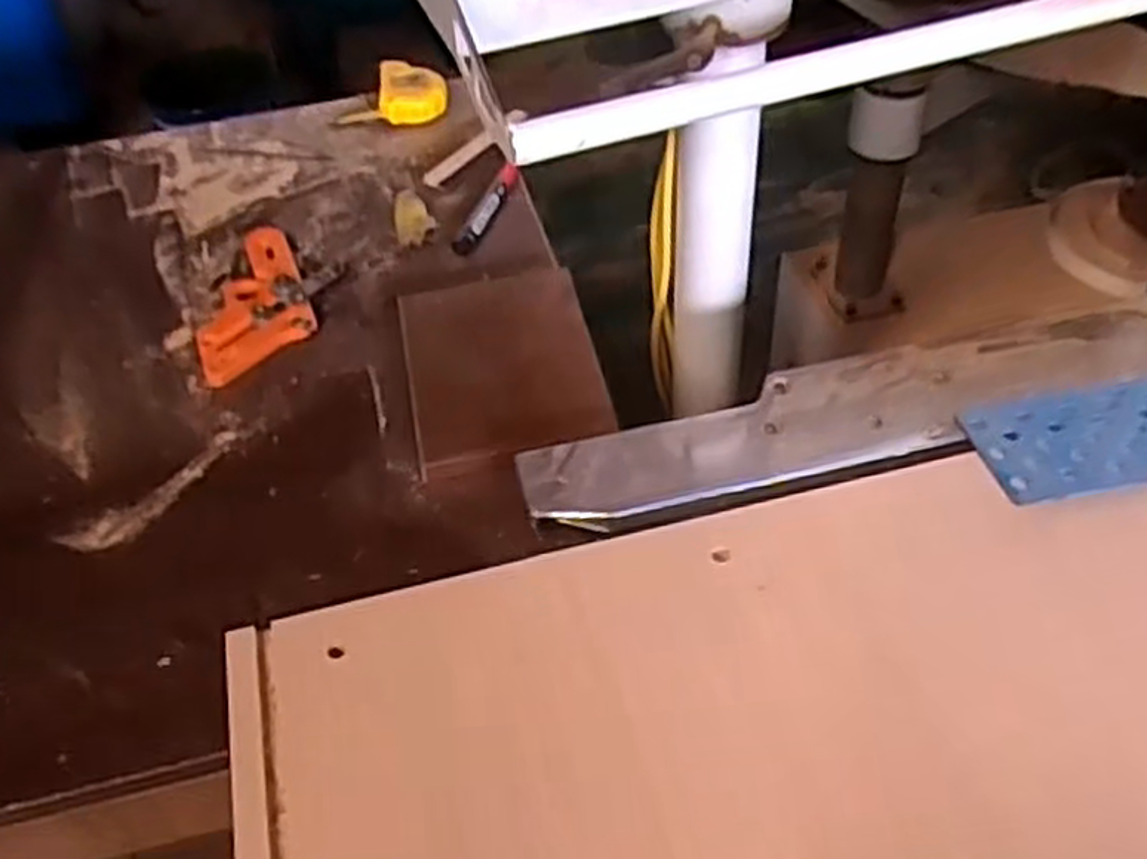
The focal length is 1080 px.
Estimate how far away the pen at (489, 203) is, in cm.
96.3
